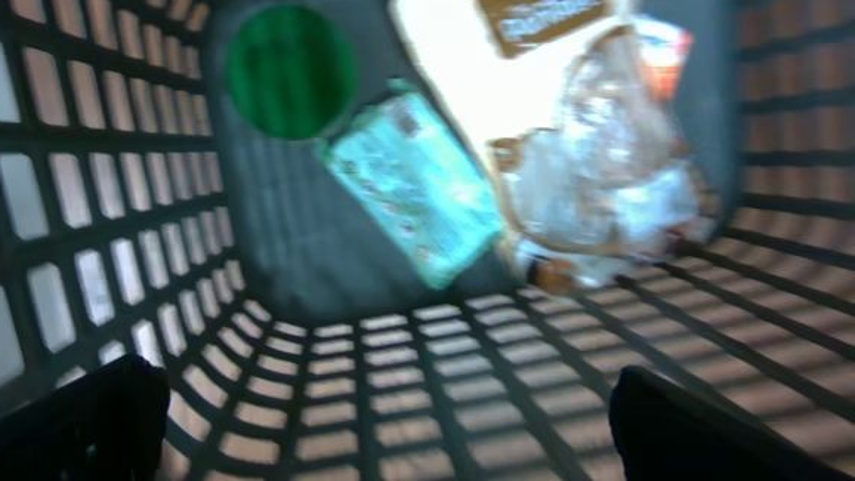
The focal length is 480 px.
* **the teal packet @ (400, 162) approach depth from fingertips:** 9.1 inches.
* **the teal packet @ (400, 162) left or right of hand:** Right.
